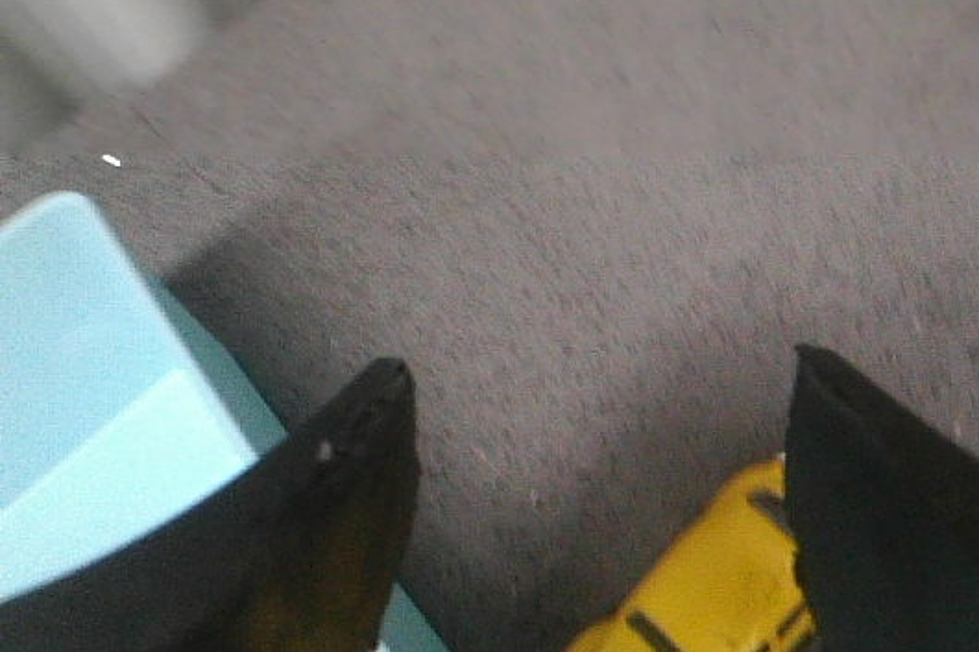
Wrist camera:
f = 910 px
Query: tcp to the toy car at (715, 614) along the approach axis, how far
[centimeters]
Result: 9.0
Query: Which direction, left or right, aligns the end effector with the toy car at (715, 614)?
Result: right
Query: Up-down offset from the TCP line to the toy car at (715, 614), per the wrist camera (centimeters)?
Result: down: 11.3
